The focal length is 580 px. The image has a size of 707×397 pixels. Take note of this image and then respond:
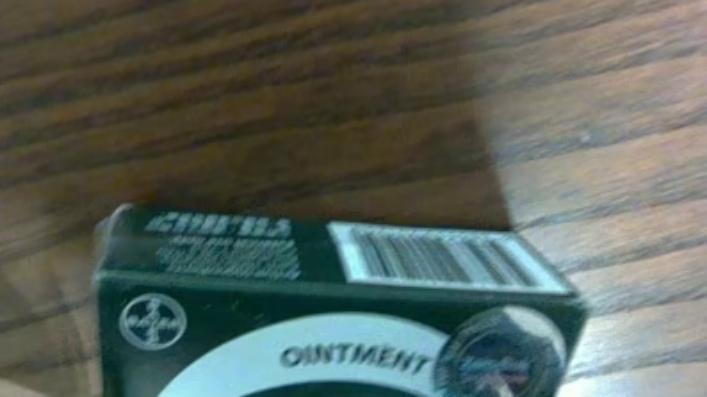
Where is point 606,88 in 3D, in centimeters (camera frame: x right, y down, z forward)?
(3.7, -1.6, 9.2)

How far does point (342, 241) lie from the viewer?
84 millimetres

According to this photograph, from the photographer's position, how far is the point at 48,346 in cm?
9.3

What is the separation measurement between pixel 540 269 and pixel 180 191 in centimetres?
5.4

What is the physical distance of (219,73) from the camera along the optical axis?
0.082m

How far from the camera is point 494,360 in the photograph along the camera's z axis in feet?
0.247

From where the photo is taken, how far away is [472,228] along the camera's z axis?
9.7 cm

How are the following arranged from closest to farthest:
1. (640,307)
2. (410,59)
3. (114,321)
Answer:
(114,321), (410,59), (640,307)

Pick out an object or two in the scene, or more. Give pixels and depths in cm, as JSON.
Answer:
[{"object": "box", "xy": [323, 324], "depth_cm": 6.9}]

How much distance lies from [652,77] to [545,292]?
0.039 m

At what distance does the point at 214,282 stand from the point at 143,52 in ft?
0.115

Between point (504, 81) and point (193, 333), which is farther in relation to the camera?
point (504, 81)

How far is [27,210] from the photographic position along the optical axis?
84 mm

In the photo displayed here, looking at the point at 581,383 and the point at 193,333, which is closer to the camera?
the point at 193,333

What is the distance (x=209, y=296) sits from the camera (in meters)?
0.066

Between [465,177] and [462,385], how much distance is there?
3.3cm

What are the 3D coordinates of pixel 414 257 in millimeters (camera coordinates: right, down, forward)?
(8, 8, 81)

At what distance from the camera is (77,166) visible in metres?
0.083
